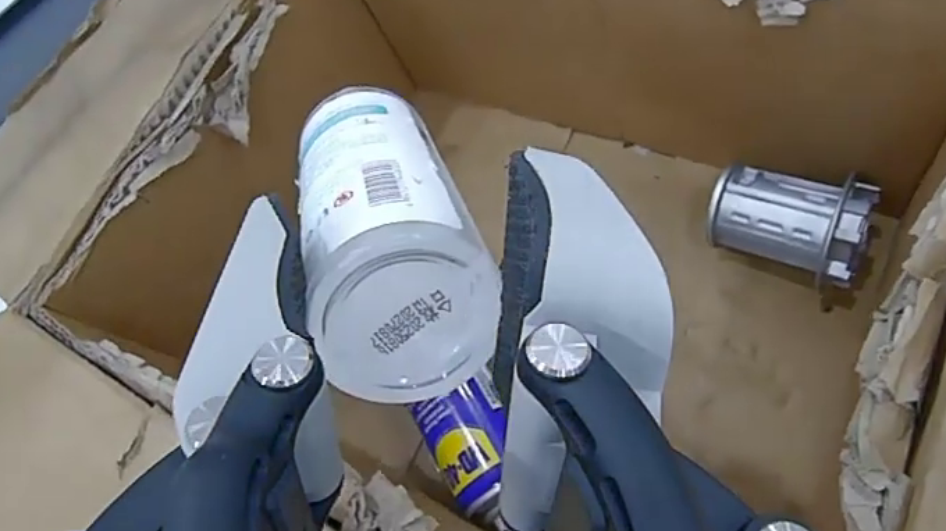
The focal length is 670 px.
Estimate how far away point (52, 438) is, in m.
0.231
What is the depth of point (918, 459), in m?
0.157
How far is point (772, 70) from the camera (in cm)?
27.3
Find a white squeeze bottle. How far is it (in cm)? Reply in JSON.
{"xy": [399, 270], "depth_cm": 10.5}
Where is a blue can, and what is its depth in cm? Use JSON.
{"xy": [462, 428], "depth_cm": 30.1}
